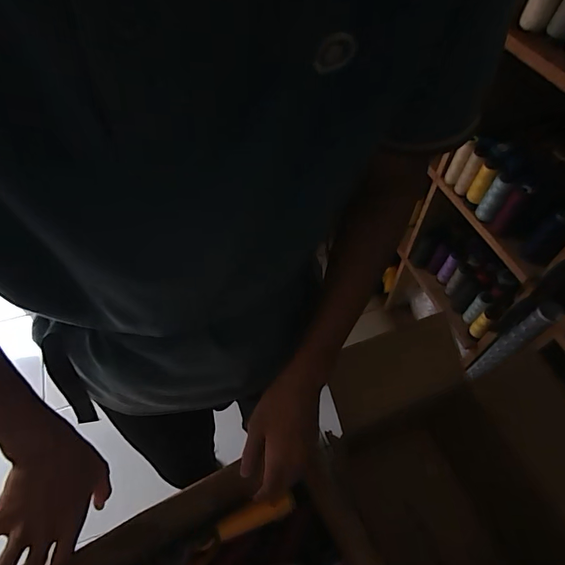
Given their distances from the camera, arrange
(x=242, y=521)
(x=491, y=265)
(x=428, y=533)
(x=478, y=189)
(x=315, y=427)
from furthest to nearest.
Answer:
(x=491, y=265), (x=478, y=189), (x=428, y=533), (x=242, y=521), (x=315, y=427)

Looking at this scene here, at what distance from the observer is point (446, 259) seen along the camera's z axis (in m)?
1.05

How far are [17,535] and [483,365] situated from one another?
971mm

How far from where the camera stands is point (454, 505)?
0.70 metres

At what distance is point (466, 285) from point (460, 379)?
0.34m

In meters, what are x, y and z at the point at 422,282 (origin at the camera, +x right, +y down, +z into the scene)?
(0.407, 0.002, 1.116)

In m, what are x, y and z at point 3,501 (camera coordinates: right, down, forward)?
(-0.249, 0.197, 0.361)

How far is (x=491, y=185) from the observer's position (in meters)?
0.77

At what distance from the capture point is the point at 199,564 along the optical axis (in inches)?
22.07

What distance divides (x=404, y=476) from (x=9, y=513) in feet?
2.25

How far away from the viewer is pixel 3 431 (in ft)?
1.17

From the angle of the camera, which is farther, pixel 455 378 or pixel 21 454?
pixel 455 378

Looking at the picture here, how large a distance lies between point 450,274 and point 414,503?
0.58m

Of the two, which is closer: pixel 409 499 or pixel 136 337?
pixel 136 337

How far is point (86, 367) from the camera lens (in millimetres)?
428

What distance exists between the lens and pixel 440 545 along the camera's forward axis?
69.8 cm

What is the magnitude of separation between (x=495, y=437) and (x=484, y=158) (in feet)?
1.77

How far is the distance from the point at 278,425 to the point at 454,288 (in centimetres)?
78.9

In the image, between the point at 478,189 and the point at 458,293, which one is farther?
the point at 458,293

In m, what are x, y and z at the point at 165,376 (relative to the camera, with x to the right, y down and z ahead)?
(-0.117, 0.096, 0.402)

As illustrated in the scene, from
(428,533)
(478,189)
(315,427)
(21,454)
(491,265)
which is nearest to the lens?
(21,454)

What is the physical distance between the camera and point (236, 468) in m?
0.46

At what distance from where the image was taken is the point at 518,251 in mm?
778
